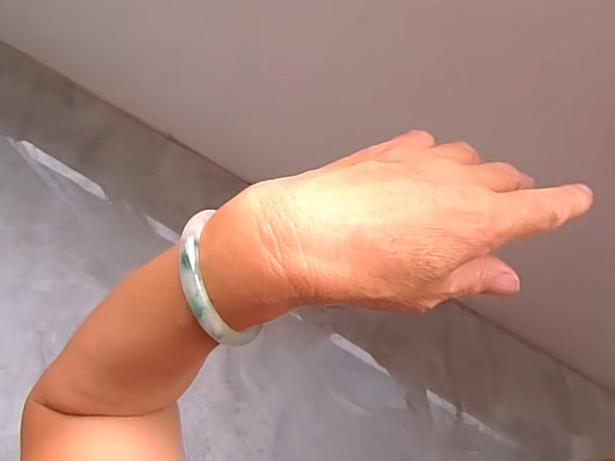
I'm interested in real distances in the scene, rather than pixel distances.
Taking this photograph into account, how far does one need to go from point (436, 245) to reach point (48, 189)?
0.706 m

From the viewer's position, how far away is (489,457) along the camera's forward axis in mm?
727

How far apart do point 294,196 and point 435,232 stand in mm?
59

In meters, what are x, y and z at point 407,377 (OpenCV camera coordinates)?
(0.139, 0.216, 0.728)

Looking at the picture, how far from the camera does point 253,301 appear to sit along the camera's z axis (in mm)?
201

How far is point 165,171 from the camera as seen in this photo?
807 mm

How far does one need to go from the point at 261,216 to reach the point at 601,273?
1.018 m

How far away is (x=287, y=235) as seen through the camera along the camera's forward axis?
19.3cm

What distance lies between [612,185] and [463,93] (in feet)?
1.038

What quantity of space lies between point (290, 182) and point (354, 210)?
0.031m

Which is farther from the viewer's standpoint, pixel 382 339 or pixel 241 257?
pixel 382 339

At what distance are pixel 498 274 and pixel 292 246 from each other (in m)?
0.116

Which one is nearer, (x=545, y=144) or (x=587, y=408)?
(x=587, y=408)

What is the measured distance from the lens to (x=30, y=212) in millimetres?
709

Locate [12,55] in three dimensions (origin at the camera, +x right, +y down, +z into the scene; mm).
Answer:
(-524, -311, 794)

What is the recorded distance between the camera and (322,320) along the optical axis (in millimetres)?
733

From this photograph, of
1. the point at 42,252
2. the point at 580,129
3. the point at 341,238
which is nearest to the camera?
the point at 341,238

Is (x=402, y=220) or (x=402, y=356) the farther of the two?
(x=402, y=356)

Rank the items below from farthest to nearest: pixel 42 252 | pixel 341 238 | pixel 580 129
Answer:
pixel 580 129, pixel 42 252, pixel 341 238

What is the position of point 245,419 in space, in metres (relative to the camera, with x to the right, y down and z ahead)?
(-0.093, 0.276, 0.681)

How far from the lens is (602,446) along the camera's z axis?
74.8cm

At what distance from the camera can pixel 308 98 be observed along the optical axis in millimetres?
850

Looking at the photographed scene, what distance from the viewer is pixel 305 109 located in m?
0.858
